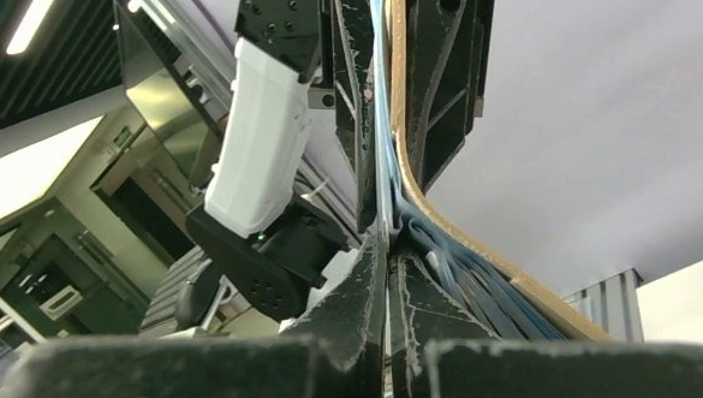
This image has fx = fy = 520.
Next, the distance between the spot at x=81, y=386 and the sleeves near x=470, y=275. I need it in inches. around 3.8 in
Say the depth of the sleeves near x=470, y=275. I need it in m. around 0.119 m
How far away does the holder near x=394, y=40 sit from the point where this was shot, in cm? around 16.5 cm
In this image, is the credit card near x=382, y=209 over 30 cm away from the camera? no
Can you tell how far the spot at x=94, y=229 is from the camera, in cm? around 463.5 cm
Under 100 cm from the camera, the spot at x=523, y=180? yes
